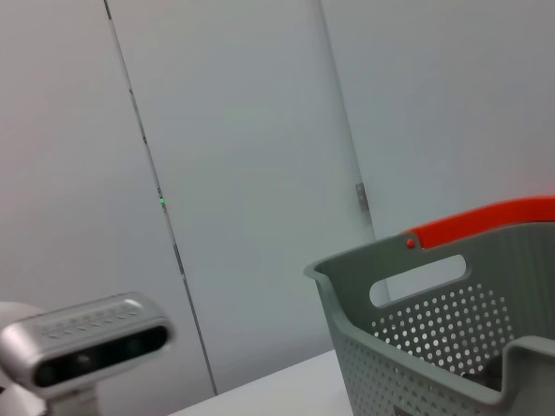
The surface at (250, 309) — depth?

0.868 m

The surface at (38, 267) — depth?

0.803 m

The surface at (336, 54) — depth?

0.846 m

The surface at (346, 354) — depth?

0.463 m

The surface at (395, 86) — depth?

0.747 m

